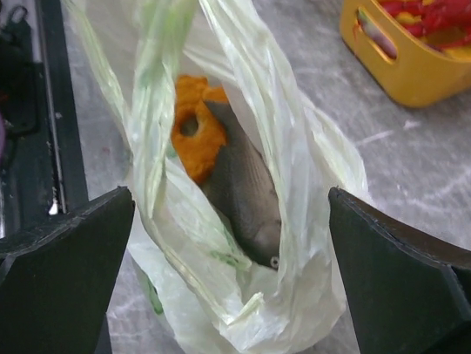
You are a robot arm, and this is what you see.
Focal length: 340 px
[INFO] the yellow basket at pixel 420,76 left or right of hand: Right
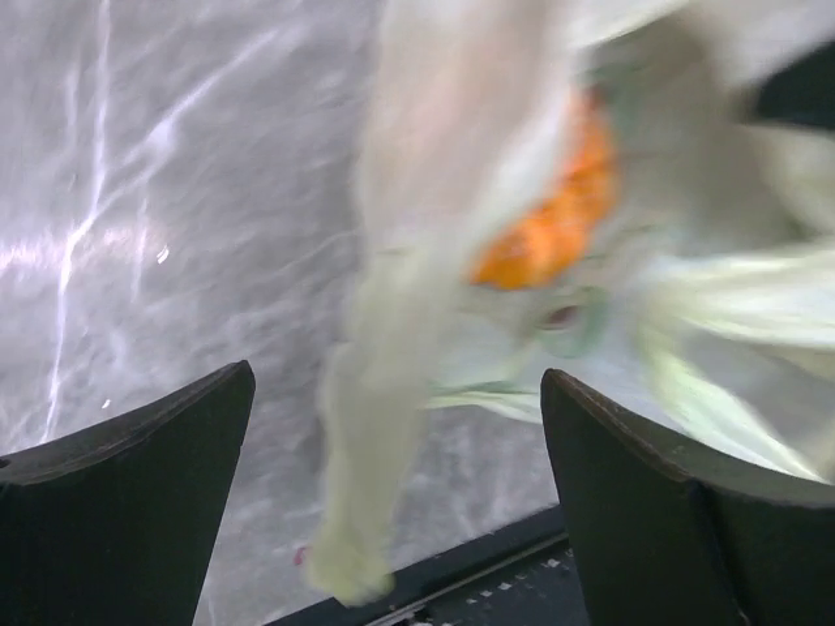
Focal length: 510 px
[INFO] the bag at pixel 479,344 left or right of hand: Right
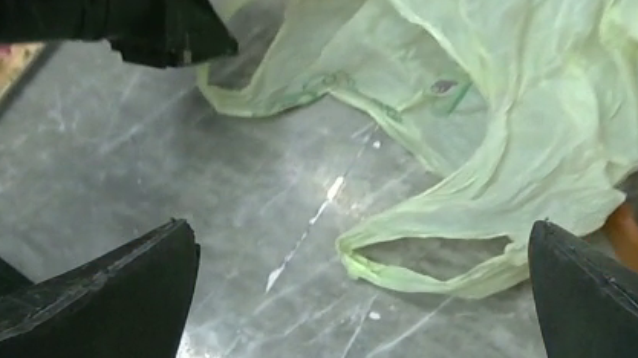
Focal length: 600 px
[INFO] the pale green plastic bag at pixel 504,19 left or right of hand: Right
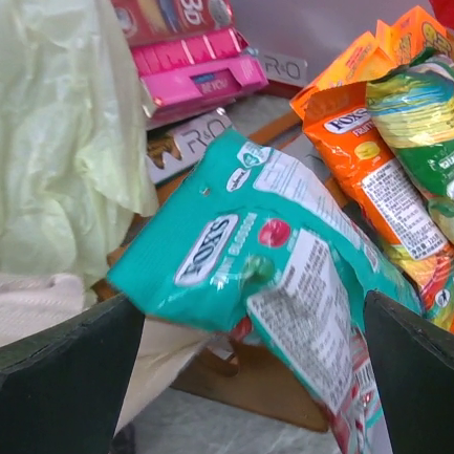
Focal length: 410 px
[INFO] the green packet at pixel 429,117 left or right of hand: Right
